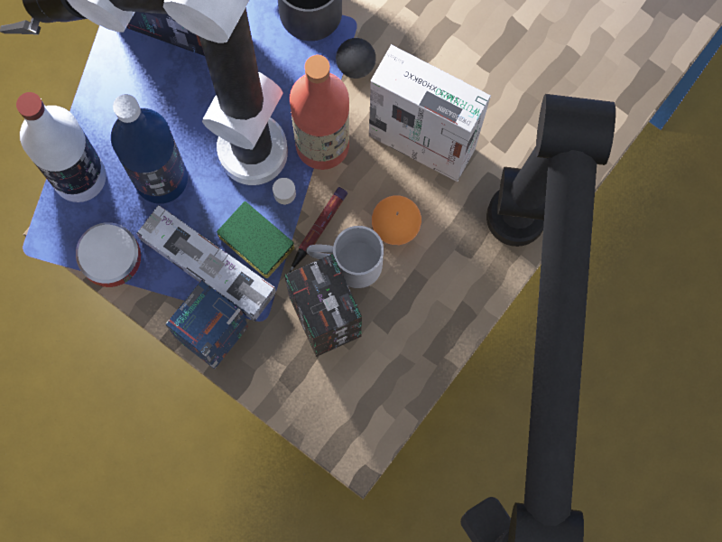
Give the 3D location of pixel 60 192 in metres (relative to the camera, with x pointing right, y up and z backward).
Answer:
(-0.414, 0.107, -1.861)

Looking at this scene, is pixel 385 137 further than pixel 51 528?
No

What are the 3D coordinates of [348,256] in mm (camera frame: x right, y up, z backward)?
(-17, 21, -1872)

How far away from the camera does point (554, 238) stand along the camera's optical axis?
4.400 feet

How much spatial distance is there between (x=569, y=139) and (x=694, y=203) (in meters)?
1.597

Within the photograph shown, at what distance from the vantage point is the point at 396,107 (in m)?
1.741

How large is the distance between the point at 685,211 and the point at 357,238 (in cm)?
119.9

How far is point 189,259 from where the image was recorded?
1.834 metres

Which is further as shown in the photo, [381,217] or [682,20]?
[682,20]

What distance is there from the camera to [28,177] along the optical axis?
2.840 meters

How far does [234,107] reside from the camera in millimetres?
1637

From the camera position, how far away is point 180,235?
184.1 centimetres

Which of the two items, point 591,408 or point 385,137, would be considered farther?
point 591,408

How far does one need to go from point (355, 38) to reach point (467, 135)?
288mm

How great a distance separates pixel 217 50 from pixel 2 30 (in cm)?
44.7

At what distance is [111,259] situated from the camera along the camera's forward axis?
183.6 cm

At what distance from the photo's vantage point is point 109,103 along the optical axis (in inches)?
75.63
